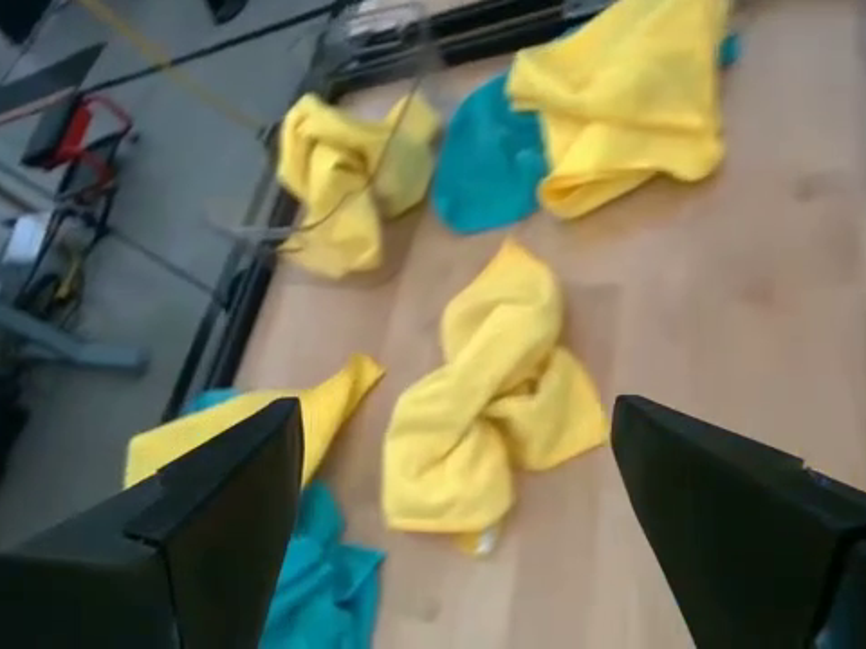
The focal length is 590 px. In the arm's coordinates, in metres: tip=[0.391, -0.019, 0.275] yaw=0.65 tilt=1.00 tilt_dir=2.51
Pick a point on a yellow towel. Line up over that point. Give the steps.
Yellow towel: at (500, 411)
Spot straight below the gripper: (632, 621)
Error right in the image ≈ -0.053 m
Error up in the image ≈ 0.123 m
Image right, in the arm's axes = (cos(yaw), sin(yaw)) = (cos(0.65), sin(0.65)) = (0.796, 0.605)
Image up, in the arm's axes = (-sin(yaw), cos(yaw)) = (-0.605, 0.796)
Move = error right × image right + error up × image up = -0.053 × (0.796, 0.605) + 0.123 × (-0.605, 0.796) = (-0.117, 0.066) m
Goal = tip + move = (0.391, -0.019) + (-0.117, 0.066) = (0.274, 0.047) m
Distance to move = √((-0.117)² + 0.066²) = 0.134 m
Lined up already (within 0.02 m)? 0.134 ≥ 0.02, so no
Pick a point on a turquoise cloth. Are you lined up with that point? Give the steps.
Turquoise cloth: at (323, 604)
Spot straight below the gripper: (632, 621)
Error right in the image ≈ -0.184 m
Error up in the image ≈ 0.018 m
Image right, in the arm's axes = (cos(yaw), sin(yaw)) = (cos(0.65), sin(0.65)) = (0.796, 0.605)
Image up, in the arm's axes = (-sin(yaw), cos(yaw)) = (-0.605, 0.796)
Move = error right × image right + error up × image up = -0.184 × (0.796, 0.605) + 0.018 × (-0.605, 0.796) = (-0.157, -0.097) m
Goal = tip + move = (0.391, -0.019) + (-0.157, -0.097) = (0.234, -0.116) m
Distance to move = √((-0.157)² + (-0.097)²) = 0.185 m
Lined up (within 0.02 m)? 0.185 ≥ 0.02, so no
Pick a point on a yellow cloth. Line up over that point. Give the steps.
Yellow cloth: at (617, 83)
Spot straight below the gripper: (632, 621)
Error right in the image ≈ 0.072 m (measured in the arm's xy plane; from this camera angle, the point appears left of the landing spot)
Error up in the image ≈ 0.348 m
Image right, in the arm's axes = (cos(yaw), sin(yaw)) = (cos(0.65), sin(0.65)) = (0.796, 0.605)
Image up, in the arm's axes = (-sin(yaw), cos(yaw)) = (-0.605, 0.796)
Move = error right × image right + error up × image up = 0.072 × (0.796, 0.605) + 0.348 × (-0.605, 0.796) = (-0.153, 0.321) m
Goal = tip + move = (0.391, -0.019) + (-0.153, 0.321) = (0.238, 0.302) m
Distance to move = √((-0.153)² + 0.321²) = 0.356 m
Lined up already (within 0.02 m)? 0.356 ≥ 0.02, so no
